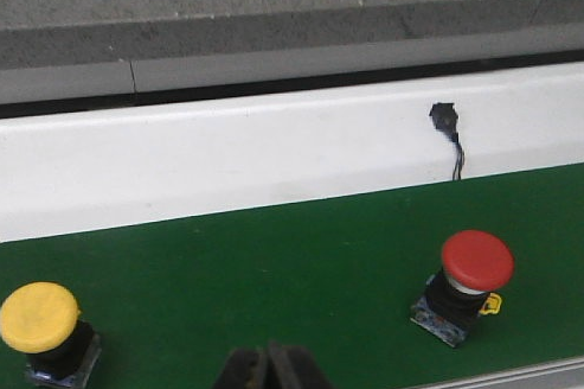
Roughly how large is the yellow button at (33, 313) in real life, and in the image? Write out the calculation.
Actual span ≈ 3.6 cm
Endpoints: (13, 292), (62, 342)
Span in the image = √((62 - 13)² + (342 - 292)²) = 70 px
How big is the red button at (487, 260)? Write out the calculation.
Actual span ≈ 3.8 cm
Endpoints: (442, 260), (513, 260)
Span in the image = 513 - 442 = 71 px
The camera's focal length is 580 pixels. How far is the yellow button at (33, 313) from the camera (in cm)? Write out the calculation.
Distance from the camera = focal length × actual span / span in the image = 580 × 3.6 / 70 = 29.8 cm
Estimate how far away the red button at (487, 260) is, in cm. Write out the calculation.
Distance from the camera = focal length × actual span / span in the image = 580 × 3.8 / 71 = 31.0 cm
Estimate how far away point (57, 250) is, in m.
0.389
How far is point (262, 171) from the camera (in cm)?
52.0
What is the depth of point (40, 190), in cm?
49.5
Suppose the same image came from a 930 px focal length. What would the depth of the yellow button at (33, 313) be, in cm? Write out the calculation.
Distance from the camera = focal length × actual span / span in the image = 930 × 3.6 / 70 = 47.8 cm
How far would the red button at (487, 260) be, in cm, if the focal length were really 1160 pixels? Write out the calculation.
Distance from the camera = focal length × actual span / span in the image = 1160 × 3.8 / 71 = 62.1 cm
